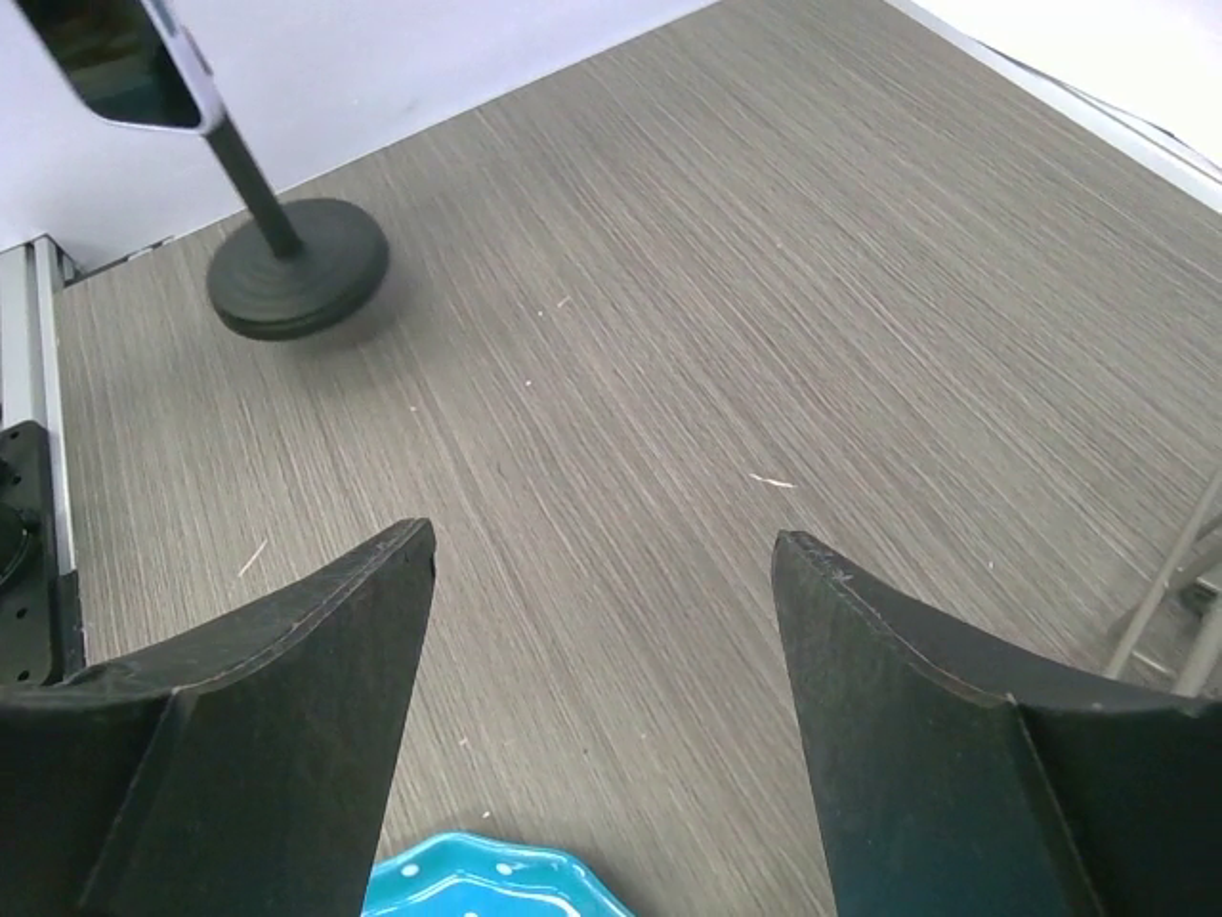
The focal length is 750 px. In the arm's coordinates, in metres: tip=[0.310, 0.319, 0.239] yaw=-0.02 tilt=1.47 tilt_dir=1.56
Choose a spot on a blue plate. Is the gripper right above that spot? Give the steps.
Blue plate: at (455, 874)
Where the gripper would land: (671, 774)
Error right in the image ≈ -0.090 m
Error up in the image ≈ -0.040 m
Image right, in the arm's axes = (cos(yaw), sin(yaw)) = (cos(-0.02), sin(-0.02)) = (1.000, -0.020)
Image up, in the arm's axes = (-sin(yaw), cos(yaw)) = (0.020, 1.000)
Move = error right × image right + error up × image up = -0.090 × (1.000, -0.020) + (-0.040) × (0.020, 1.000) = (-0.091, -0.038) m
Target = tip + move = (0.310, 0.319) + (-0.091, -0.038) = (0.219, 0.281) m
Distance to move = √((-0.091)² + (-0.038)²) = 0.099 m
Lined up (within 0.02 m)? 0.099 ≥ 0.02, so no
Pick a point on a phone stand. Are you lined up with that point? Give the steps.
Phone stand: at (308, 262)
Where the gripper would land: (671, 774)
Error right in the image ≈ -0.204 m
Error up in the image ≈ 0.281 m
Image right, in the arm's axes = (cos(yaw), sin(yaw)) = (cos(-0.02), sin(-0.02)) = (1.000, -0.020)
Image up, in the arm's axes = (-sin(yaw), cos(yaw)) = (0.020, 1.000)
Move = error right × image right + error up × image up = -0.204 × (1.000, -0.020) + 0.281 × (0.020, 1.000) = (-0.198, 0.285) m
Target = tip + move = (0.310, 0.319) + (-0.198, 0.285) = (0.112, 0.604) m
Distance to move = √((-0.198)² + 0.285²) = 0.347 m
Lined up (within 0.02 m)? 0.347 ≥ 0.02, so no
